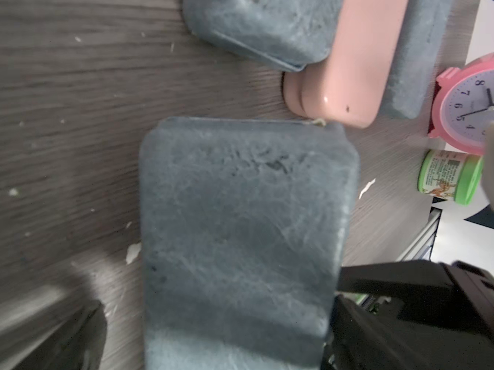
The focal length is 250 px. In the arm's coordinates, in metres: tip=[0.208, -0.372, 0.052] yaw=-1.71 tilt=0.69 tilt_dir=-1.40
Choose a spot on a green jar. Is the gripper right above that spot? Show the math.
Green jar: at (449, 176)
Spot straight below the gripper: (170, 268)
Gap right in the image ~ 0.386 m
Gap up in the image ~ -0.016 m (measured parallel to the ground, though from here the point appears above the landing spot)
Image right, in the arm's axes = (cos(yaw), sin(yaw)) = (cos(-1.71), sin(-1.71)) = (-0.139, -0.990)
Image up, in the arm's axes = (-sin(yaw), cos(yaw)) = (0.990, -0.139)
Move = gap right * image right + gap up * image up = 0.386 * (-0.139, -0.990) + (-0.016) * (0.990, -0.139) = (-0.069, -0.380) m
New position = tip + move = (0.208, -0.372) + (-0.069, -0.380) = (0.139, -0.752) m
Length of the move = sqrt((-0.069)**2 + (-0.380)**2) = 0.386 m
Lined up (within 0.02 m)? 0.386 >= 0.02, so no
